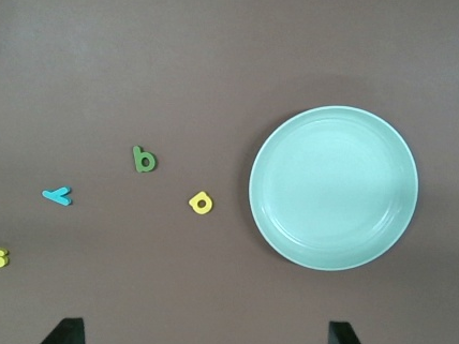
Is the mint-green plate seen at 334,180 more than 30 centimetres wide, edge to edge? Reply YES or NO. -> NO
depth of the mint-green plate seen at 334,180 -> Maybe 50.6 centimetres.
